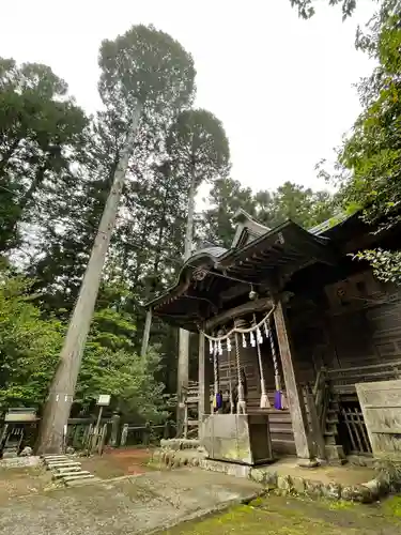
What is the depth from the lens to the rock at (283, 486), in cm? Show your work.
Opposite edges: (283, 476), (283, 494)
Actual size across the view ≈ 27.4 cm
Size in pixels = 494 − 476 = 18 px
Focal length ≈ 260 px
Distance from the camera = focal length × actual size ÷ size in pixels = 260 × 27.4 ÷ 18 = 395.8 cm
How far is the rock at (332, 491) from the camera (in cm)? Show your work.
Opposite edges: (321, 488), (342, 488)
Actual size across the view ≈ 27.4 cm
Size in pixels = 342 − 321 = 21 px
Distance from the camera = focal length × actual size ÷ size in pixels = 260 × 27.4 ÷ 21 = 339.2 cm
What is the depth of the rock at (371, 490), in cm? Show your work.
Opposite edges: (368, 481), (375, 499)
Actual size across the view ≈ 25.4 cm
Size in pixels = √((375 − 368)² + (499 − 481)²) = 19 px
Distance from the camera = focal length × actual size ÷ size in pixels = 260 × 25.4 ÷ 19 = 347.6 cm
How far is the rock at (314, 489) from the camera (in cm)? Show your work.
Opposite edges: (304, 483), (322, 483)
Actual size across the view ≈ 25.4 cm
Size in pixels = 322 − 304 = 18 px
Distance from the camera = focal length × actual size ÷ size in pixels = 260 × 25.4 ÷ 18 = 366.9 cm
